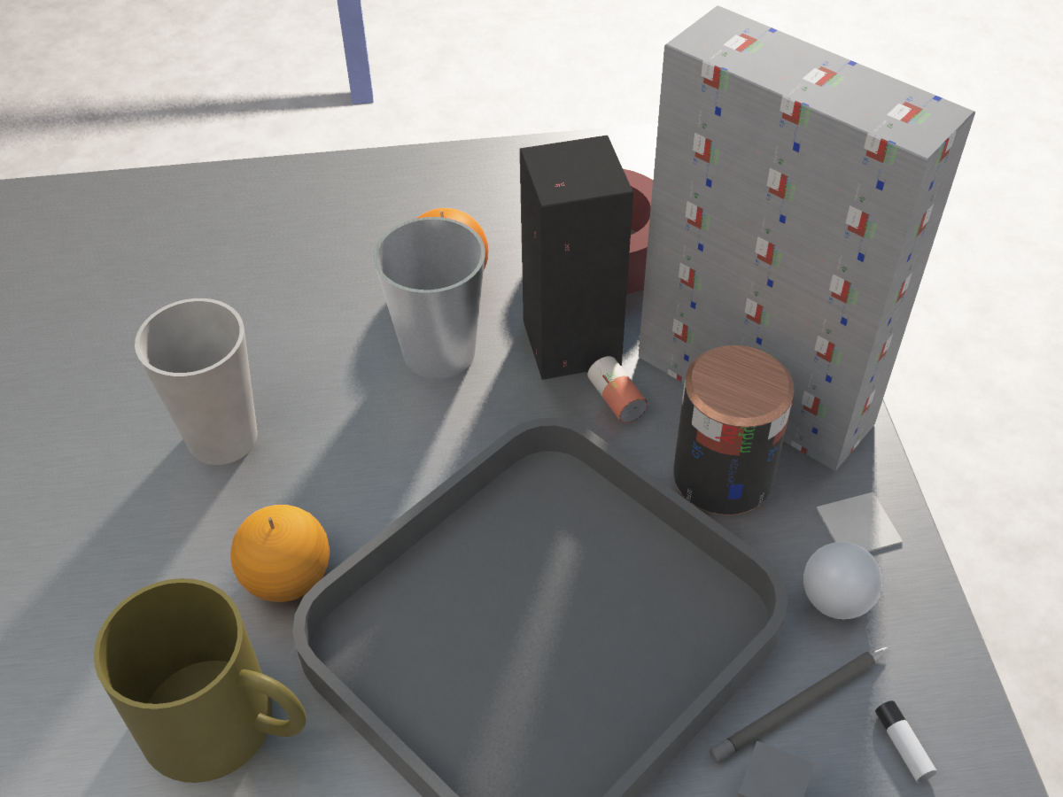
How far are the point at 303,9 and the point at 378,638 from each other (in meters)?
2.295

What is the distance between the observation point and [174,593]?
741 mm

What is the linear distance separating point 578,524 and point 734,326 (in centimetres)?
18.4

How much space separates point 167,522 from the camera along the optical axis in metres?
0.884

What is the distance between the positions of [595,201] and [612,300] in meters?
0.102

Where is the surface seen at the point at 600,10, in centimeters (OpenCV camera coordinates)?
(15.9, -89.7, 278.8)

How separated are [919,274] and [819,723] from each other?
30.3 cm

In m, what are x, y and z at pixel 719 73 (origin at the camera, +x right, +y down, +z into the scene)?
(0.117, -0.202, 0.748)

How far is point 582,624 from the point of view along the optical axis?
0.822 meters

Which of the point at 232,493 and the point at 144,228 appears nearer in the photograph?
the point at 232,493

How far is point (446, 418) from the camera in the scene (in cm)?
94.6

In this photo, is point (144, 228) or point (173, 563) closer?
point (173, 563)

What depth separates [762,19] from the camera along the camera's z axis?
2.757 metres

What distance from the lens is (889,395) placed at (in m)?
2.016

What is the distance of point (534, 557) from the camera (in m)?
0.858

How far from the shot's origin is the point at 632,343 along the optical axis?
0.997 metres

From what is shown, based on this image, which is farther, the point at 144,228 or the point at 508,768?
the point at 144,228
